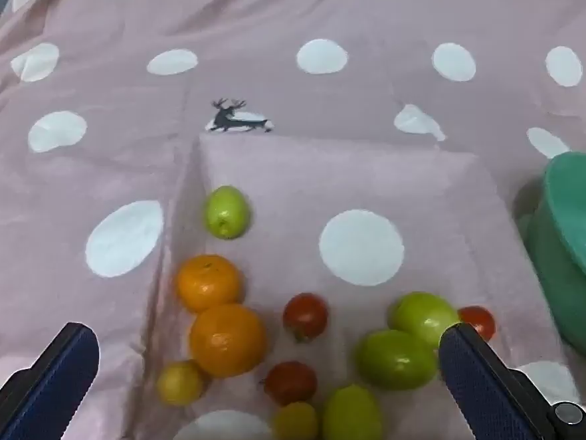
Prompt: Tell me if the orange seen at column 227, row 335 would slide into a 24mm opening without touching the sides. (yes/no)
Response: No

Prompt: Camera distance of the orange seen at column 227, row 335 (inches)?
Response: About 8.8in

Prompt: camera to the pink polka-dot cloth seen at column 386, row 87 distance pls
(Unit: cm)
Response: About 49.4cm

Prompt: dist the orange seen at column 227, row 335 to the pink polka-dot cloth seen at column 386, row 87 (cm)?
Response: About 39.2cm

